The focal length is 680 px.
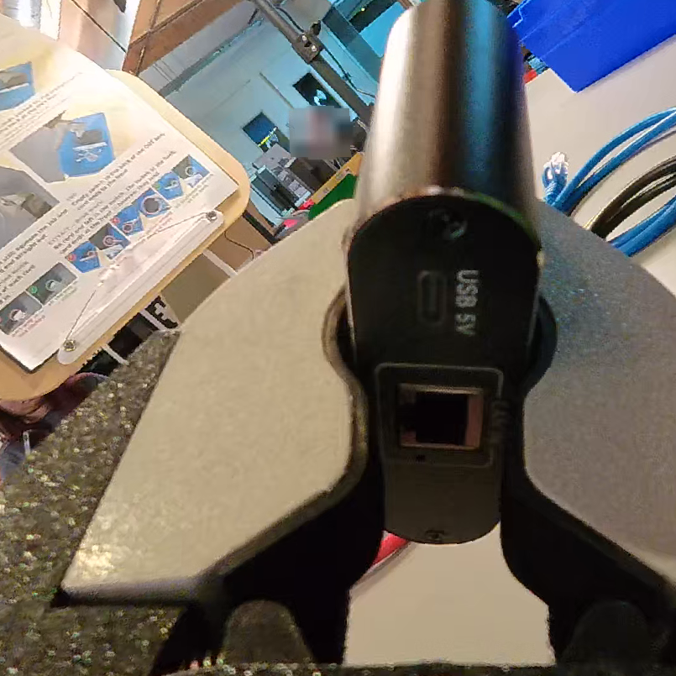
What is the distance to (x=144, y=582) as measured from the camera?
6.9 centimetres

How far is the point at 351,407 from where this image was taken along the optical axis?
0.08m

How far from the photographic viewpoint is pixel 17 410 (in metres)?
2.57

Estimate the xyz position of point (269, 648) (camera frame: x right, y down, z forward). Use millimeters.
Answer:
(-5, 25, 62)

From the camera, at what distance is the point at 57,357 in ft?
2.35

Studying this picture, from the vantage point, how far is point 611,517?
0.222ft

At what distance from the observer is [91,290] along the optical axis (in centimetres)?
73.5

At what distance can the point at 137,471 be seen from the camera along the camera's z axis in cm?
8.0

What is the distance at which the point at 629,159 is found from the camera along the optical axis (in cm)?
38.7

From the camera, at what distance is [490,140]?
7.7 centimetres

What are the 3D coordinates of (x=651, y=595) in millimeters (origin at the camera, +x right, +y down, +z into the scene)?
(30, 23, 62)
